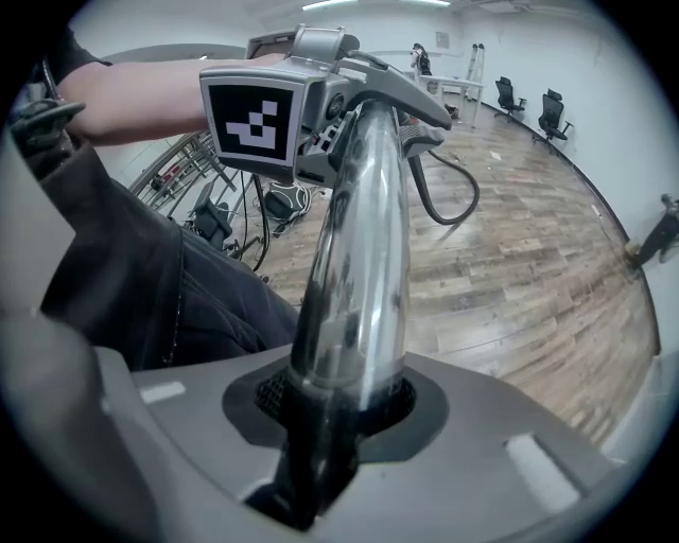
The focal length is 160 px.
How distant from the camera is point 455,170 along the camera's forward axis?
4.096 ft

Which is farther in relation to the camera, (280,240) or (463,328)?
(280,240)

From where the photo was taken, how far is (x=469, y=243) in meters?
0.901

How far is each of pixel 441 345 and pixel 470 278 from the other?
43.4 centimetres

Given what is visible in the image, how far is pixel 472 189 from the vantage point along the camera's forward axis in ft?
3.610

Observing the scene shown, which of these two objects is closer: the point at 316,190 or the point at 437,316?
the point at 437,316

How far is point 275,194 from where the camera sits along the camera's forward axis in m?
1.098

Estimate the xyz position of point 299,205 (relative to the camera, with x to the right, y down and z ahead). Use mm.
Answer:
(-353, -506, 1245)

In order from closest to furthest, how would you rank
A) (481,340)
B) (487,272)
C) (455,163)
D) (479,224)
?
(481,340) → (487,272) → (479,224) → (455,163)

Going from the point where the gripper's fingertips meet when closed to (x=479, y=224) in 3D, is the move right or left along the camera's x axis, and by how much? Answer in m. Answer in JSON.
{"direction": "right", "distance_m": 1.012}

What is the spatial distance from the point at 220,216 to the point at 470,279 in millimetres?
1525

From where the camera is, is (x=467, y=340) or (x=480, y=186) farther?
(x=480, y=186)

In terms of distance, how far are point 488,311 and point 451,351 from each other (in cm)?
32.7

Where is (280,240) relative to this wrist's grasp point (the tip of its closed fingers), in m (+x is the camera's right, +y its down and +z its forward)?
(-0.491, -0.264, 1.120)

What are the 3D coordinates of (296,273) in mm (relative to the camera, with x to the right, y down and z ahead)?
(-310, 45, 1050)

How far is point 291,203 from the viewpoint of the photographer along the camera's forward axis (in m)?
1.186

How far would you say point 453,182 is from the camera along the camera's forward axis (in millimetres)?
1171

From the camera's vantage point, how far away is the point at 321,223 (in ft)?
3.988

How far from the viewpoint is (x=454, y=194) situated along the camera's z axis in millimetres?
1109

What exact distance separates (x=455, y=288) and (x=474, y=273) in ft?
0.596

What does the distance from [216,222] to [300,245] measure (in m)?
0.578

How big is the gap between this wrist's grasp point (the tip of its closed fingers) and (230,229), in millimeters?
1048

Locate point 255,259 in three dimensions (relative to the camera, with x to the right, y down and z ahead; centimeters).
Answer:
(-70.1, -5.7, 118.6)

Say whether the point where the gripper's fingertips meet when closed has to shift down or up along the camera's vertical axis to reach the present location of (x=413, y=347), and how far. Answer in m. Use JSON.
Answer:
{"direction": "down", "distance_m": 0.360}

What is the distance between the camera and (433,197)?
3.717 ft

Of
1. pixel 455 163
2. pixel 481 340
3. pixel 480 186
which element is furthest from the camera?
pixel 455 163

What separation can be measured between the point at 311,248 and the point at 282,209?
0.405 meters
